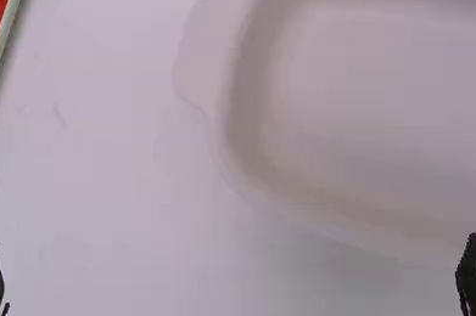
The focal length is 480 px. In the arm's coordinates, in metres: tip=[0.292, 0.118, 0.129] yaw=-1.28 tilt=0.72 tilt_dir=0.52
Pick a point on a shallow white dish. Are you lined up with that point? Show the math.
Shallow white dish: at (408, 100)
Where the gripper would land, going straight down: (296, 229)
Offset right in the image ≈ 0.062 m
Offset up in the image ≈ 0.067 m
Image right, in the arm's axes = (cos(yaw), sin(yaw)) = (cos(-1.28), sin(-1.28)) = (0.287, -0.958)
Image up, in the arm's axes = (-sin(yaw), cos(yaw)) = (0.958, 0.287)
Move = offset right × image right + offset up × image up = 0.062 × (0.287, -0.958) + 0.067 × (0.958, 0.287) = (0.082, -0.040) m
New position = tip + move = (0.292, 0.118) + (0.082, -0.040) = (0.374, 0.078) m
Length of the move = √(0.082² + (-0.040)²) = 0.091 m
Lined up (within 0.02 m)? 0.091 ≥ 0.02, so no
